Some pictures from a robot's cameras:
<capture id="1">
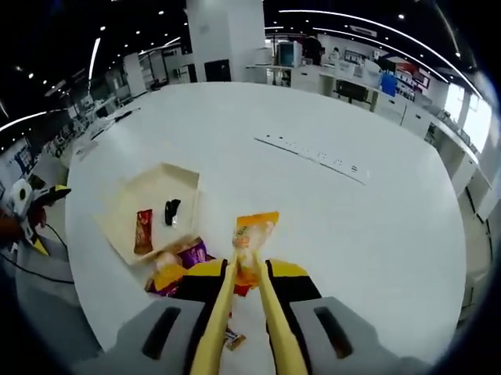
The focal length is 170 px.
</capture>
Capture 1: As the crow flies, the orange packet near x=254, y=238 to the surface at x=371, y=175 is 33.2 cm.
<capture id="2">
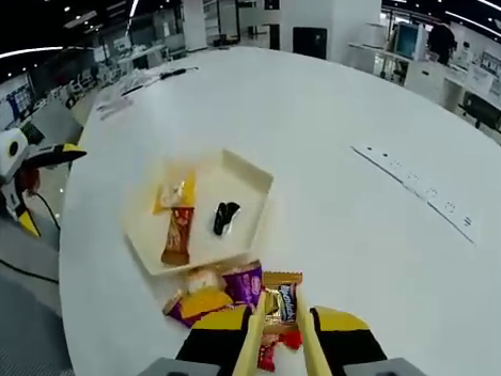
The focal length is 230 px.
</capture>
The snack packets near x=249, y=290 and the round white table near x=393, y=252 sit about 18.4 cm from each other.
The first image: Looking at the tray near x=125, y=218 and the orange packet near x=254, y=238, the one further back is the tray.
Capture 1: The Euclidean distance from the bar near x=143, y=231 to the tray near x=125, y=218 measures 8.0 cm.
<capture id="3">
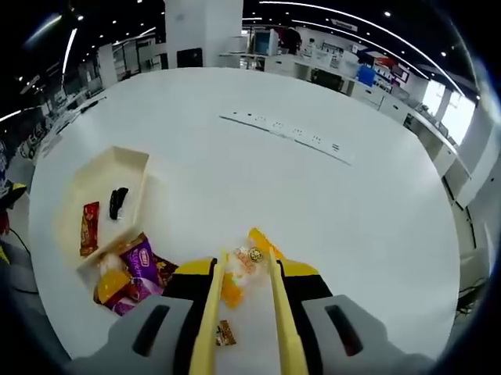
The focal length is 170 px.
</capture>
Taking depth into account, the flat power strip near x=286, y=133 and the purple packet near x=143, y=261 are 31.4 cm apart.
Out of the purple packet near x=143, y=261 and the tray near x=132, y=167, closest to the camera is the purple packet.
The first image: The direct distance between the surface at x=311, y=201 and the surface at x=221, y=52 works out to 303.3 cm.
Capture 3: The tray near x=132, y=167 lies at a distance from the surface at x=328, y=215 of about 30.4 cm.
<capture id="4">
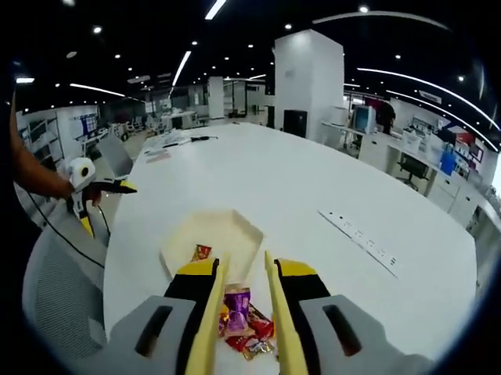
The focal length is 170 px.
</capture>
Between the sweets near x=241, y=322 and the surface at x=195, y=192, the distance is 43.1 cm.
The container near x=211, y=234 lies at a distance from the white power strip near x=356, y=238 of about 35.5 cm.
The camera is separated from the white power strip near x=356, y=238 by 33.4 cm.
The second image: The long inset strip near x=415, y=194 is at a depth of 29.8 cm.
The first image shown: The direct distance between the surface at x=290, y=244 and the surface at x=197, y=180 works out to 18.7 cm.
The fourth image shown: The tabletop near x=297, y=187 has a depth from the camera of 55.2 cm.
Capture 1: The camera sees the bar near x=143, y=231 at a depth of 22.6 cm.
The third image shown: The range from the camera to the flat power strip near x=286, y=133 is 31.2 cm.
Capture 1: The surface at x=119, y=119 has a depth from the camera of 80.5 cm.
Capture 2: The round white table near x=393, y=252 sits 23.1 cm from the camera.
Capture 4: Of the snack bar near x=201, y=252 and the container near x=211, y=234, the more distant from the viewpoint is the container.
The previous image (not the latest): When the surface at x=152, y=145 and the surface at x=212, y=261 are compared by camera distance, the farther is the surface at x=152, y=145.
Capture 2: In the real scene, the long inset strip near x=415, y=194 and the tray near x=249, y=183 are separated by 27.0 cm, point to point.
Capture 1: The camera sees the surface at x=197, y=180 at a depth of 28.3 cm.
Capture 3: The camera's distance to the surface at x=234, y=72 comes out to 71.3 cm.
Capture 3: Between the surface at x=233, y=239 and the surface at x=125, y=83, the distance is 159.6 cm.
